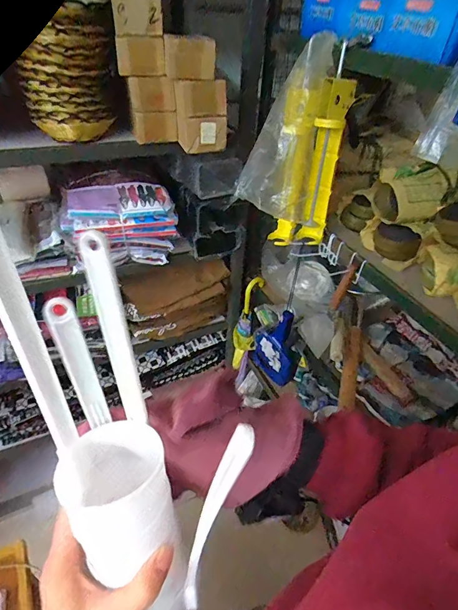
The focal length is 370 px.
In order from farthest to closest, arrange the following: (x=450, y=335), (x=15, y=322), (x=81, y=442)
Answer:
(x=450, y=335) > (x=81, y=442) > (x=15, y=322)

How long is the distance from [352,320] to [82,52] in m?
0.77

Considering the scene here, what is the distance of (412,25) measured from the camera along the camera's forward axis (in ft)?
1.57

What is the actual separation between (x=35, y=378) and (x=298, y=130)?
59.6cm

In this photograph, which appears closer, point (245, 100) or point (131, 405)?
point (131, 405)

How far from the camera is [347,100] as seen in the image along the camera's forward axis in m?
0.61

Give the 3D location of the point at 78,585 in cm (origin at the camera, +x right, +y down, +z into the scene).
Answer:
(-10.7, 19.8, 26.1)

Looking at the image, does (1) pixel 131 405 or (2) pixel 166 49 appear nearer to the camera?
(1) pixel 131 405

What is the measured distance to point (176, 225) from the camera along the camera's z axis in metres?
0.92

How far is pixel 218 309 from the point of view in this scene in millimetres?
1176

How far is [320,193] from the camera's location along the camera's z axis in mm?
728

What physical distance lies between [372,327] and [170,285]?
0.54m

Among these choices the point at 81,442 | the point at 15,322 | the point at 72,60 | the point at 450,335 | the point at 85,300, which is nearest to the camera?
the point at 15,322

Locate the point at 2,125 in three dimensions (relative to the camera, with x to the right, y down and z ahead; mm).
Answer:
(-443, -353, 723)

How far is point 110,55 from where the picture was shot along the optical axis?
0.67 metres

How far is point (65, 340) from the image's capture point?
0.25m

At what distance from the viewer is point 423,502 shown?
9.33 inches

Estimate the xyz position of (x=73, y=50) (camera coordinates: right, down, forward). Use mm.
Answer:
(-265, -432, 627)

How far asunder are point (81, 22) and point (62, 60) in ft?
0.23

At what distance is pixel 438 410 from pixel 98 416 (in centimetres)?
69.5

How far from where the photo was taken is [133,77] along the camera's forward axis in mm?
677

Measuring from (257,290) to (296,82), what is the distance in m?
0.56

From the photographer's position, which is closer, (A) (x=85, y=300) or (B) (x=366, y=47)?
(B) (x=366, y=47)
